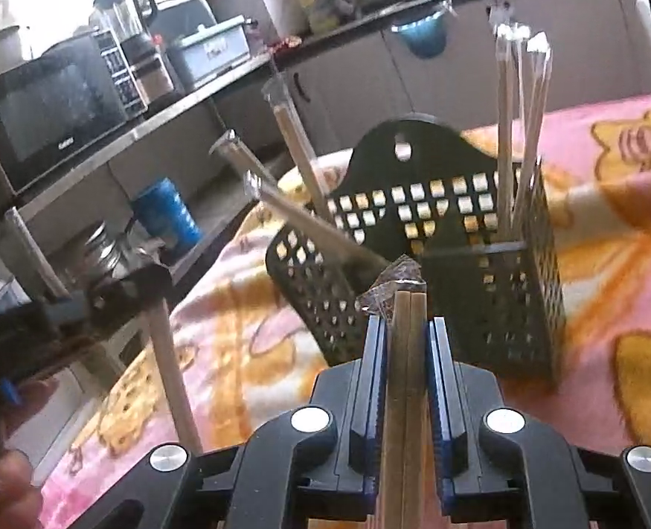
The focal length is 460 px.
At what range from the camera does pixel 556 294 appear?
0.875ft

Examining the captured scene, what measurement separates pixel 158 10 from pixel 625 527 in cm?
148.2

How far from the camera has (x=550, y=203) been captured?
367 millimetres

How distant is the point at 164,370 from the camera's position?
0.21m

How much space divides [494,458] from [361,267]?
202 millimetres

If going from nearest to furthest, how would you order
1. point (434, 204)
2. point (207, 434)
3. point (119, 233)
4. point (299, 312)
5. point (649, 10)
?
point (434, 204) → point (299, 312) → point (207, 434) → point (649, 10) → point (119, 233)

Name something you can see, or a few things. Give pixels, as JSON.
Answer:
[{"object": "black utensil basket", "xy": [433, 267]}]

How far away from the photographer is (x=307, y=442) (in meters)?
0.07

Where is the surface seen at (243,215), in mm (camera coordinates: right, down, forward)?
(-258, -149, 1409)

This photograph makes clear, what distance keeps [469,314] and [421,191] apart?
0.10 meters

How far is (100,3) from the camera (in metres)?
1.07

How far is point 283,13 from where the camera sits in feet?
6.07

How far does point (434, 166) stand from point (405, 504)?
224 mm

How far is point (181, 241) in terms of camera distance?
1.18m

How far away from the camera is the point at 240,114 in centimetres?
181.9

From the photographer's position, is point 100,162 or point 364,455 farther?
point 100,162

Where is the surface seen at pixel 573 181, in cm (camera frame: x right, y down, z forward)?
(25.2, -8.3, 41.1)

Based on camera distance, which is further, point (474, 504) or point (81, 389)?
point (81, 389)
